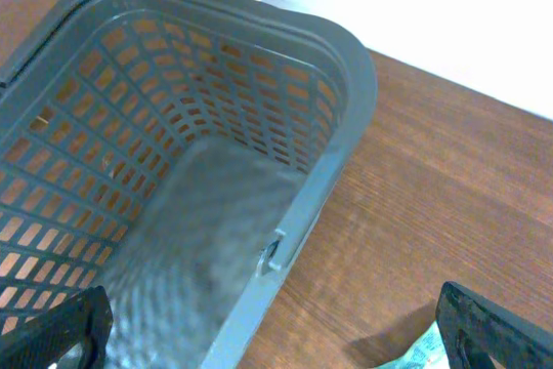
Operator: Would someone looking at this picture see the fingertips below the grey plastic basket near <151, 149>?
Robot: yes
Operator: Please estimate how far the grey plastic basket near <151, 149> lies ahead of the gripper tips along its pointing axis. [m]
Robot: 0.384 metres
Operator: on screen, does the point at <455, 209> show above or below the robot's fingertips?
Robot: above
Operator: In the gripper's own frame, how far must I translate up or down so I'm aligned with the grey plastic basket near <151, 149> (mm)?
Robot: 93 millimetres down
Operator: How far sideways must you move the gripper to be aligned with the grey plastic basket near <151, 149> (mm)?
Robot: 184 millimetres left
